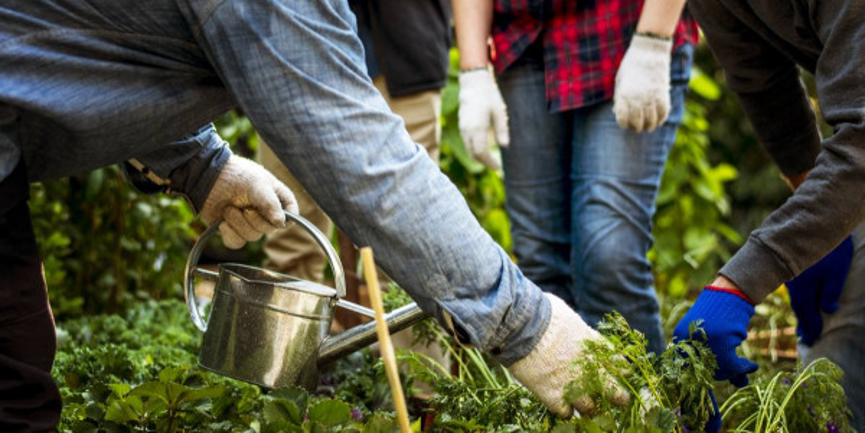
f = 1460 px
Q1. the camera and the white work glove at <560, 362> more than 0.9 metres apart? True or false?
A1. True.

Q2. the camera and the blue rubber glove at <819, 290> more than 2.9 metres apart? True or false?
A2. False.

Q3. the camera and the metal watering can at <278, 319> more than 2.3 metres apart? True or false?
A3. False.

Q4. the camera and the blue jeans at <587, 198> more than 1 metre apart? True or false?
A4. True.

Q5. the camera and the point at <756, 280> more than 2.3 metres apart? True or false?
A5. False.

Q6. the camera and the point at <229, 33> more than 2 metres apart? True or false?
A6. False.

Q7. From where this photo was taken, how far away is the point at <845, 347>, in meters?
A7. It's roughly 2.16 metres from the lens.

Q8. distance from camera to the point at <521, 176>, in meters?
A8. Looks like 2.27 metres.

